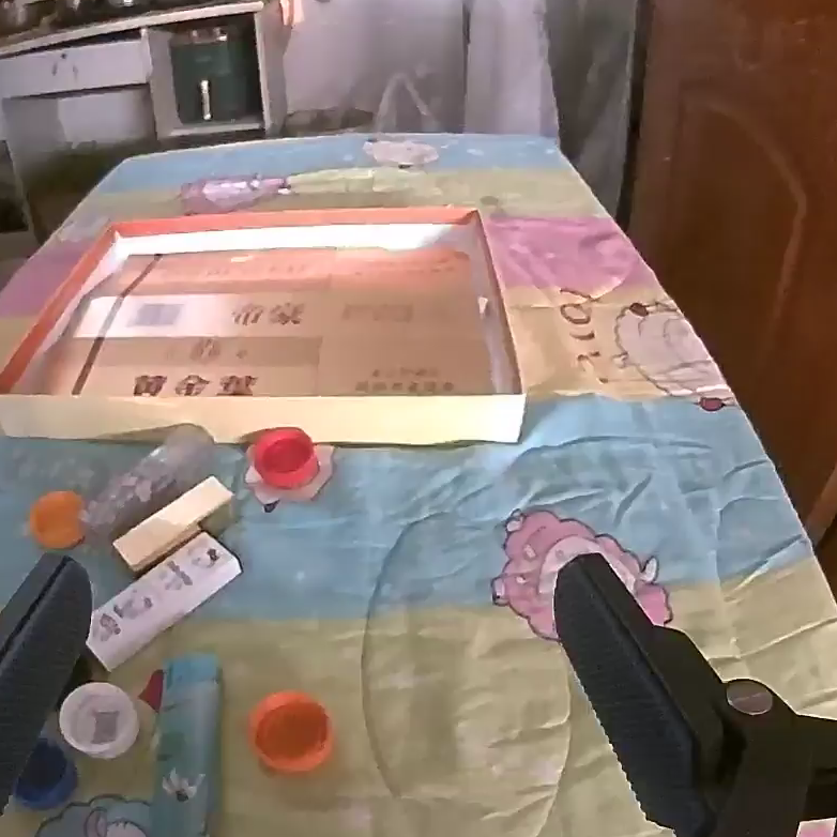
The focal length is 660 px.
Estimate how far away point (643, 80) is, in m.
1.114
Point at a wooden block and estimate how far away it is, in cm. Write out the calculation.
Pixel: (173, 521)
Edges: (124, 560), (224, 485)
Span in pixels = sqrt((224 - 124)**2 + (560 - 485)**2) = 125 px
Real span ~ 5.8 cm
Depth = focal length * real span / span in pixels = 660 * 5.8 / 125 = 30.6 cm
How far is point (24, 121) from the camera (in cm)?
184.4
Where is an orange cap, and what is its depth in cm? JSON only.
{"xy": [58, 516], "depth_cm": 30.3}
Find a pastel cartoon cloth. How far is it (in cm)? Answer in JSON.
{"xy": [553, 505], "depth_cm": 29.9}
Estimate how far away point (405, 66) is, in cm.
205.2
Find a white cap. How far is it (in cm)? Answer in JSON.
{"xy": [101, 719], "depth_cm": 22.6}
